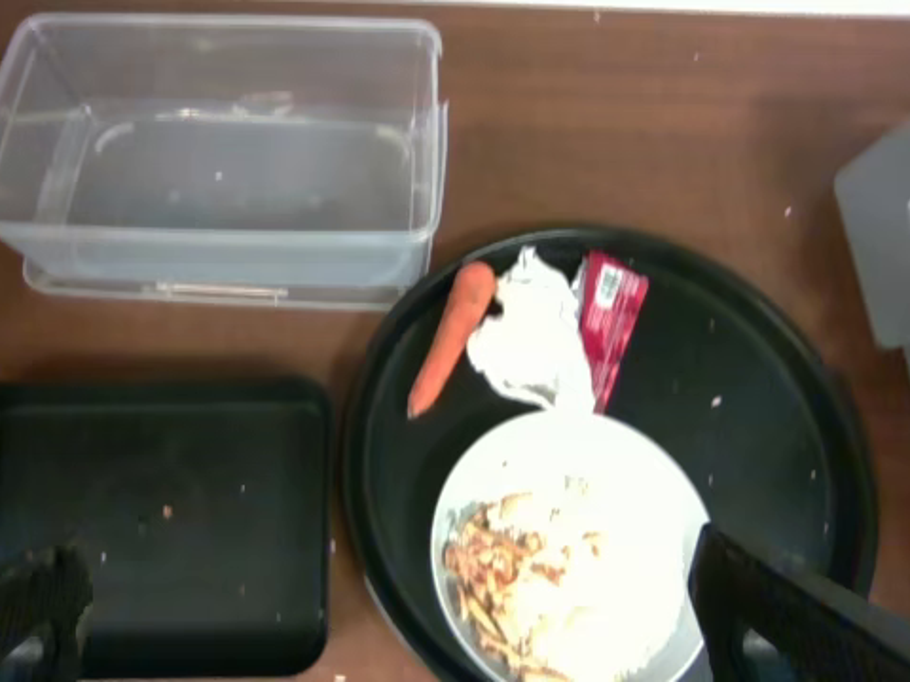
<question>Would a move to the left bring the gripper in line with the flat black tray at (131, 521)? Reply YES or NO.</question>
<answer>YES.</answer>
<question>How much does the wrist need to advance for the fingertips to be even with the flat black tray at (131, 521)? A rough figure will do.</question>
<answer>26 centimeters from the fingertips.</answer>
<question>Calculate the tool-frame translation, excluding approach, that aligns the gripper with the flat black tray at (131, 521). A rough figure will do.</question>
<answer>It's 19 centimeters left and 23 centimeters down.</answer>
